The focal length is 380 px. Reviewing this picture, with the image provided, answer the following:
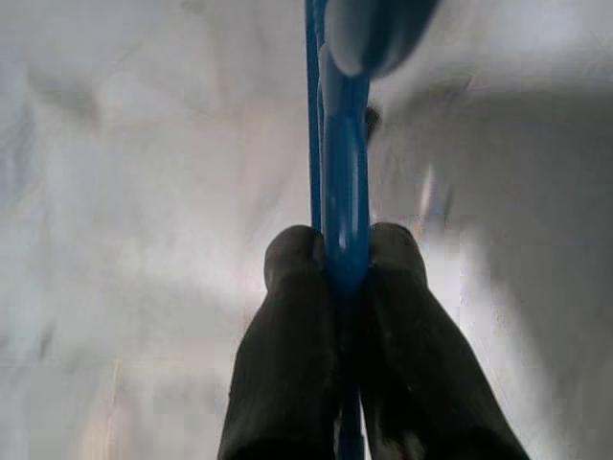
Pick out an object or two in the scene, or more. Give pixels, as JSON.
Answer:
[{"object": "blue hanger", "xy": [344, 143]}]

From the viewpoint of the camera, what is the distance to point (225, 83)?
571mm

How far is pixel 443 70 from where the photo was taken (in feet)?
1.776

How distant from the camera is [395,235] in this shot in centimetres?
8.8

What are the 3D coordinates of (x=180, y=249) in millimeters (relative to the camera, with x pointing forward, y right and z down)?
(632, -208, 28)

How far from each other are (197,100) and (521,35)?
18.81 inches

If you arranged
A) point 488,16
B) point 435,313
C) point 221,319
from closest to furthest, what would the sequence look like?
1. point 435,313
2. point 488,16
3. point 221,319

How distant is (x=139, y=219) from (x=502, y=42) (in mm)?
616

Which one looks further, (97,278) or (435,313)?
(97,278)

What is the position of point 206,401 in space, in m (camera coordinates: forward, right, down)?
(0.683, -0.179, 0.302)

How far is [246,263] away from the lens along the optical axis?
0.624 m

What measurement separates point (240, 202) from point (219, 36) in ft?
0.812

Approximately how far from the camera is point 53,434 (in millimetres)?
729

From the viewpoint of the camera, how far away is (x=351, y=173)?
0.073m

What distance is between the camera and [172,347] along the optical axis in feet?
2.182

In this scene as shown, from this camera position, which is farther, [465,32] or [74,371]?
[74,371]

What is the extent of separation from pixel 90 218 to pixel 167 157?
175 mm

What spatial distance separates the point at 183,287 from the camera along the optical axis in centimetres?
64.5
